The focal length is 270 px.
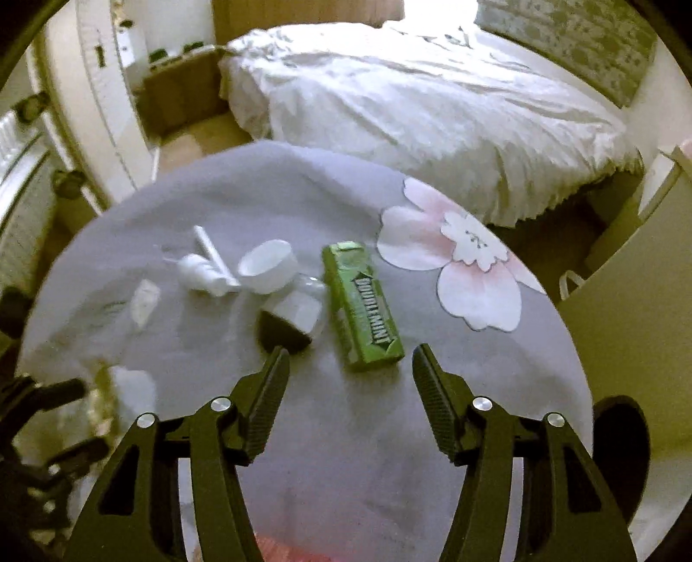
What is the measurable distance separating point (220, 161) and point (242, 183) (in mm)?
55

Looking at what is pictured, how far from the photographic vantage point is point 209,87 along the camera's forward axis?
120.1cm

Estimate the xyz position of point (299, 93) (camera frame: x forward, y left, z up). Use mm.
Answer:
(465, 107, 430)

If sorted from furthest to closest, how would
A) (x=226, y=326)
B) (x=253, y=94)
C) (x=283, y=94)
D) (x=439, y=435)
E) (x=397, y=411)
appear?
(x=253, y=94), (x=283, y=94), (x=226, y=326), (x=397, y=411), (x=439, y=435)

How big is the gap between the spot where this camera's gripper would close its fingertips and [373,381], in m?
0.03

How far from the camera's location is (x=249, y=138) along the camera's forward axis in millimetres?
1190

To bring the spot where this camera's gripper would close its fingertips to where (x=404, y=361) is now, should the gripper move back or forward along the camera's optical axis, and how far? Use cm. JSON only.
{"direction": "forward", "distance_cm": 2.2}

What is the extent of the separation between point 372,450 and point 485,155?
1.653 ft

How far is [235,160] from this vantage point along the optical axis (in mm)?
236

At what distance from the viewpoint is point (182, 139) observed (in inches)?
49.56

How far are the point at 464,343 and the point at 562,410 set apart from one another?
0.09m

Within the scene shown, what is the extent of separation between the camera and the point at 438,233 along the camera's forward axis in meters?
0.20

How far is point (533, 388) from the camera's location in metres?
0.13

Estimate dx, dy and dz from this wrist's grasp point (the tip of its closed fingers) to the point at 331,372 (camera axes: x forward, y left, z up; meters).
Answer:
(0.021, 0.011, -0.012)

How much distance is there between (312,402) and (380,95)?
22.50 inches

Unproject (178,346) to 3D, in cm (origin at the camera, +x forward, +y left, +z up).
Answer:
(15.4, 11.6, -3.9)

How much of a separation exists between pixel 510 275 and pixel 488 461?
0.549 feet

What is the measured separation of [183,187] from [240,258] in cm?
12.4

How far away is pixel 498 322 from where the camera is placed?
0.15 meters

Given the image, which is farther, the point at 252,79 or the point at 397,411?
the point at 252,79

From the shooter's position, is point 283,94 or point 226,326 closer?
point 226,326

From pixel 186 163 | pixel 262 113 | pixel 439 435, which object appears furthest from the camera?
pixel 186 163

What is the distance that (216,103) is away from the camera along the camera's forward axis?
132.2 centimetres

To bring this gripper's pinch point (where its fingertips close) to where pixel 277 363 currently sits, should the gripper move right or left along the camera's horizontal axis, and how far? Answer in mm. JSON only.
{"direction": "left", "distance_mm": 30}

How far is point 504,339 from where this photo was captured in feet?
0.49

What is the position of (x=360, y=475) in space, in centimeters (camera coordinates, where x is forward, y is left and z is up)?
(12.1, -0.7, -10.2)
